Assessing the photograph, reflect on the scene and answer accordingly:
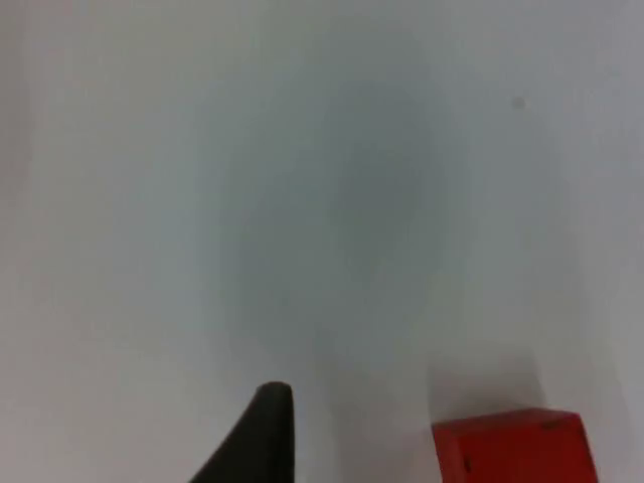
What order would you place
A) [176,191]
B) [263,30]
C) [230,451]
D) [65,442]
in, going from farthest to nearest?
1. [263,30]
2. [176,191]
3. [65,442]
4. [230,451]

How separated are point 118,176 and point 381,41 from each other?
0.523 feet

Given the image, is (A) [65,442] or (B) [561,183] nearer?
(A) [65,442]

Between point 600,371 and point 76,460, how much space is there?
24.3cm

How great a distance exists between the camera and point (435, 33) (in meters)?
0.343

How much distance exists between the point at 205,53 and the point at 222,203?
3.46 inches

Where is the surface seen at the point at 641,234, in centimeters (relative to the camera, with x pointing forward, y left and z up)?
(31.2, -16.1, 1.2)

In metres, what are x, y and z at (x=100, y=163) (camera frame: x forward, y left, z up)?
(0.314, 0.112, 0.049)

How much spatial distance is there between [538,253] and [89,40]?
0.262 m

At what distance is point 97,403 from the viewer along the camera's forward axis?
0.920ft

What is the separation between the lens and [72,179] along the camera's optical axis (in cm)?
31.1

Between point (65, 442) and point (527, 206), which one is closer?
point (65, 442)

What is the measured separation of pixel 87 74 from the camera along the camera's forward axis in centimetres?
32.8

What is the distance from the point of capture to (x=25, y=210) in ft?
1.001

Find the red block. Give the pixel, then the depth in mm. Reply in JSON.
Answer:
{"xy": [508, 447], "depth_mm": 235}

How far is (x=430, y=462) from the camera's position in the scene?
27.9cm

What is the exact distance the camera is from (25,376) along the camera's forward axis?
0.283 metres

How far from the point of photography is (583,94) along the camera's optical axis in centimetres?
33.4
